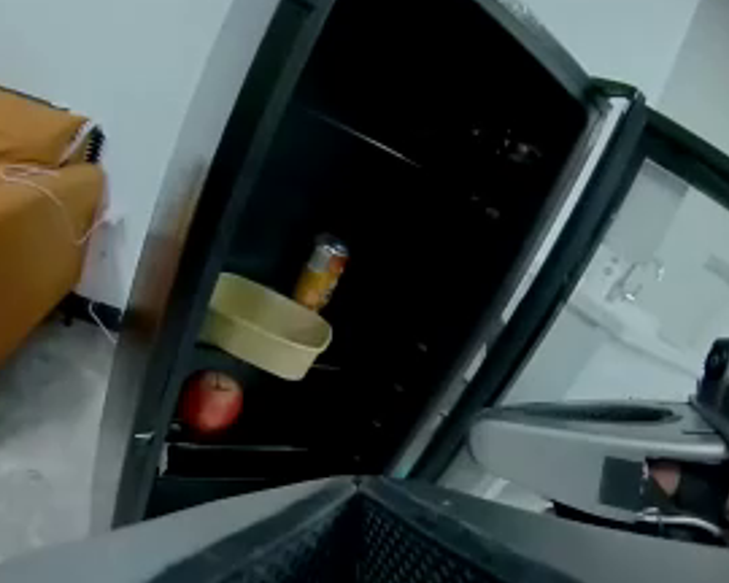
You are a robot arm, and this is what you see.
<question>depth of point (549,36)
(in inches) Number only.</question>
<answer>13.1</answer>
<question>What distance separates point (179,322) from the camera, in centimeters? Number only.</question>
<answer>30.8</answer>
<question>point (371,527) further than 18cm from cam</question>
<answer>no</answer>
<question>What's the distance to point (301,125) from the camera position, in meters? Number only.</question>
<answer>0.561</answer>
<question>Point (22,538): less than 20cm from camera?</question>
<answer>no</answer>
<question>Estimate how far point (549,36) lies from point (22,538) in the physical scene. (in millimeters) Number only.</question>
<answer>1118</answer>
